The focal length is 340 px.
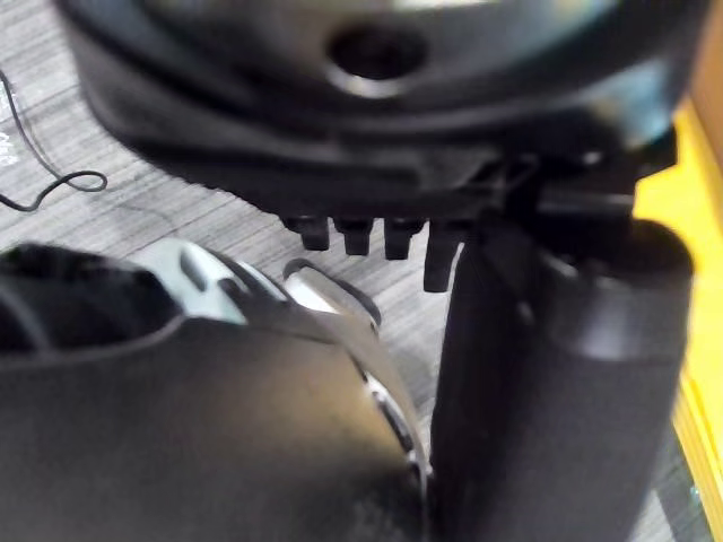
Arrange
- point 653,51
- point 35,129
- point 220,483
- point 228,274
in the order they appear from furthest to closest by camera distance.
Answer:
1. point 35,129
2. point 228,274
3. point 220,483
4. point 653,51

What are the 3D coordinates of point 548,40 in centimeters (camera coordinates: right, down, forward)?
(1.9, -2.7, 3.6)

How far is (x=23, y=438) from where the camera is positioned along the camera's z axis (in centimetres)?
4.5

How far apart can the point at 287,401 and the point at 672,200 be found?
2.070 feet

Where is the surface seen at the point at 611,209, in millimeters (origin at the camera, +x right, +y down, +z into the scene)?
(32, -11, 46)

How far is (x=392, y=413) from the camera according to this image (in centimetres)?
9.1

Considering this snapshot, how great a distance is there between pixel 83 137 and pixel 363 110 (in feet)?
2.47

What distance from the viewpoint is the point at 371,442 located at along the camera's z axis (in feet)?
0.23

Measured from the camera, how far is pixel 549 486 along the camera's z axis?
4.8cm

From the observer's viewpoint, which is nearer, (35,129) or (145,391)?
(145,391)

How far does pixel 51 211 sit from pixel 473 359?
784 millimetres

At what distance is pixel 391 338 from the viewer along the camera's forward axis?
709 millimetres

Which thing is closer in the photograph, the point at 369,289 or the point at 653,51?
the point at 653,51

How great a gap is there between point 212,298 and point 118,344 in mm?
19

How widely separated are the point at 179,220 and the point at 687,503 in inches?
57.63

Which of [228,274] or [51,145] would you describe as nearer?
[228,274]

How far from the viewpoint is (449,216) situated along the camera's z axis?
0.06 meters

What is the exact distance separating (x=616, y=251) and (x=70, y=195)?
783 millimetres

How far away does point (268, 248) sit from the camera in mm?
643

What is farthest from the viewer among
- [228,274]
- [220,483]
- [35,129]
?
[35,129]

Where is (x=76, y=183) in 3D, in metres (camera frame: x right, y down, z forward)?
(-0.510, -0.183, 0.573)

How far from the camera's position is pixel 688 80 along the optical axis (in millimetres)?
43

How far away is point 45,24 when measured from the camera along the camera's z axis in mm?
517
